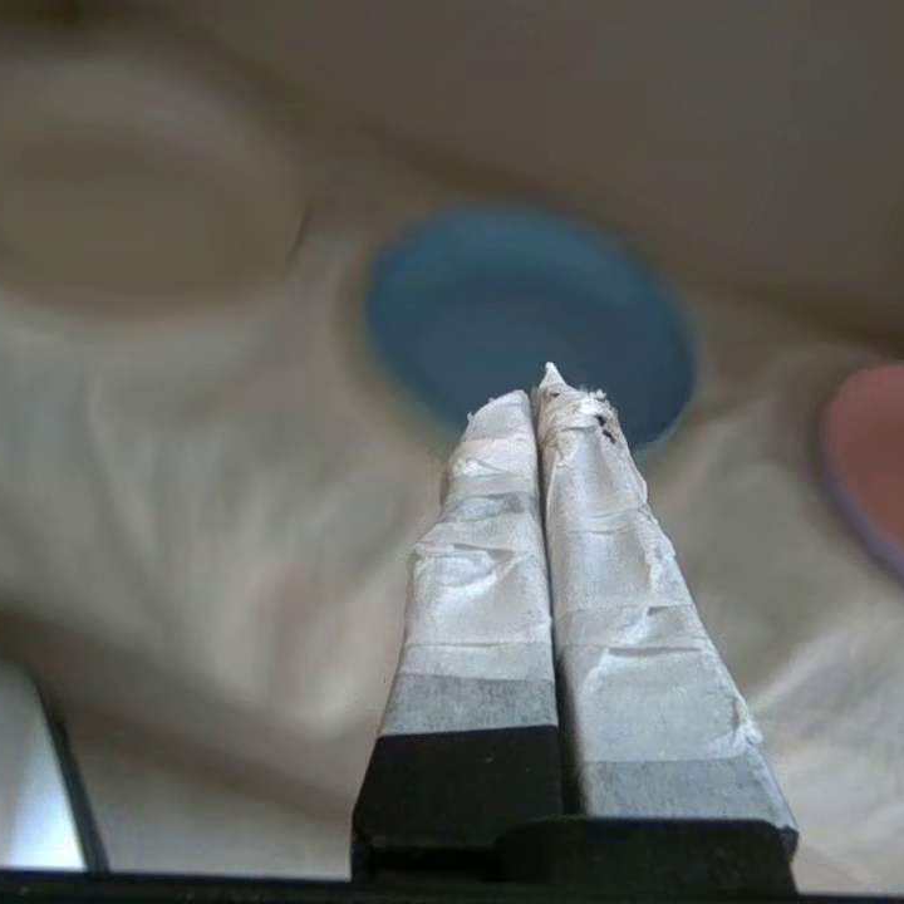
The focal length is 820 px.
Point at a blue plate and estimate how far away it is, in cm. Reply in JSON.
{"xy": [512, 290], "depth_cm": 50.3}
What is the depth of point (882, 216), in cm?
57.5
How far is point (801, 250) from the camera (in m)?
0.605
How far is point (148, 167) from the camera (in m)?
0.492
